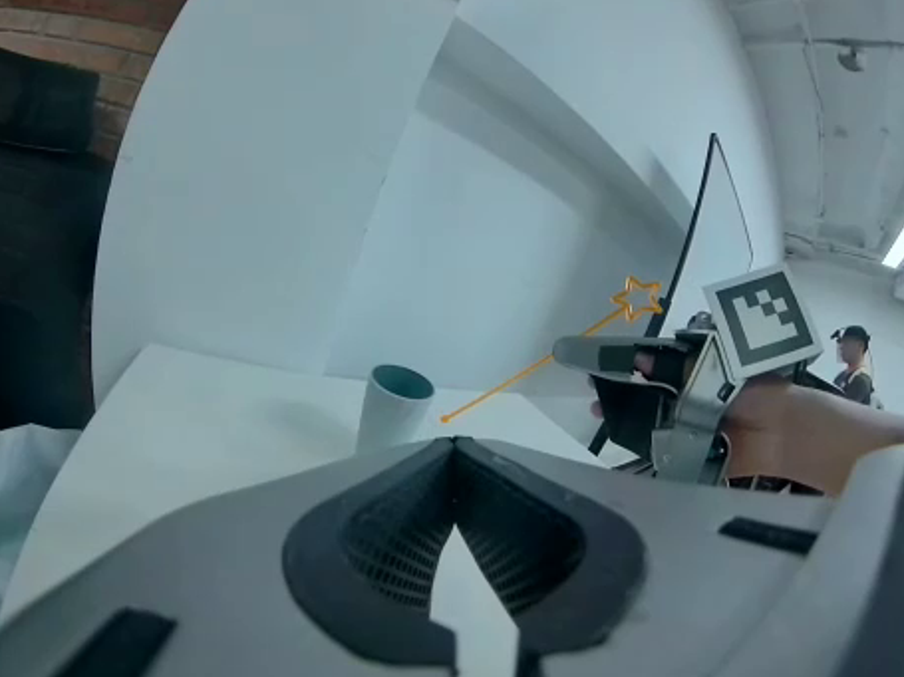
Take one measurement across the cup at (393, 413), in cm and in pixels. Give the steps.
Real span ≈ 7.4 cm
Opposite edges: (363, 406), (427, 422)
Span in the image = sqrt((427 - 363)^2 + (422 - 406)^2) = 66 px
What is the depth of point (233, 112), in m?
0.334
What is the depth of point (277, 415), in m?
0.350
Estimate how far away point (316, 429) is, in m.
0.361
